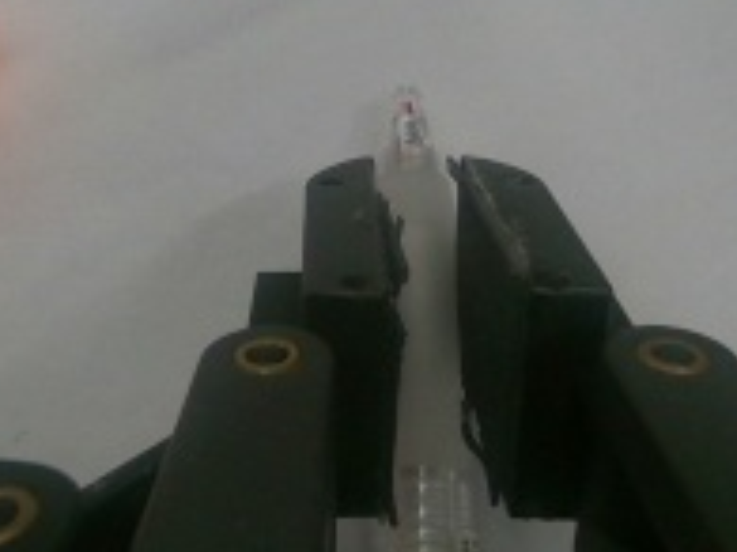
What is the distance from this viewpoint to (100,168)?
117mm

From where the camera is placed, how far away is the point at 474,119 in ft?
0.411

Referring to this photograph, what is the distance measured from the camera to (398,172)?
3.98 inches

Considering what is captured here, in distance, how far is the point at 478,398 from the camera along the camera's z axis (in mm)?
89

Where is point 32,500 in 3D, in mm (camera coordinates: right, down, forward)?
(-25, 17, 61)

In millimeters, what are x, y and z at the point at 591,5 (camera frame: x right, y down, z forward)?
(37, -45, 136)

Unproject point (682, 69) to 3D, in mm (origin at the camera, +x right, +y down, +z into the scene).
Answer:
(50, -33, 132)

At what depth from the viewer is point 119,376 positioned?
106 millimetres

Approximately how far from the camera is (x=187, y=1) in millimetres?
131

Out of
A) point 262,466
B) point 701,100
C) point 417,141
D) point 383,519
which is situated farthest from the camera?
point 701,100

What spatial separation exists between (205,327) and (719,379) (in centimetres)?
6.4

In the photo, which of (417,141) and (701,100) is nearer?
(417,141)

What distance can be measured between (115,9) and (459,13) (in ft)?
0.185

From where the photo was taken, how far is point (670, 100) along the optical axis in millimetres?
129

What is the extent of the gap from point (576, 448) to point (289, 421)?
3.1 cm

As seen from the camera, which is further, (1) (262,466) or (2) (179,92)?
(2) (179,92)

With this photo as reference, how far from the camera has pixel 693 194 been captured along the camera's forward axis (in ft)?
0.402

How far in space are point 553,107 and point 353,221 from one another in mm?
51

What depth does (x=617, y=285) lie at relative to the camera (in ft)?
0.380

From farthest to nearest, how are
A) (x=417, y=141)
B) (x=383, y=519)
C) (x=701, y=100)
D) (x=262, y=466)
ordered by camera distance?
1. (x=701, y=100)
2. (x=417, y=141)
3. (x=383, y=519)
4. (x=262, y=466)

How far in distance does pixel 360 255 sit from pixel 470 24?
0.064 meters
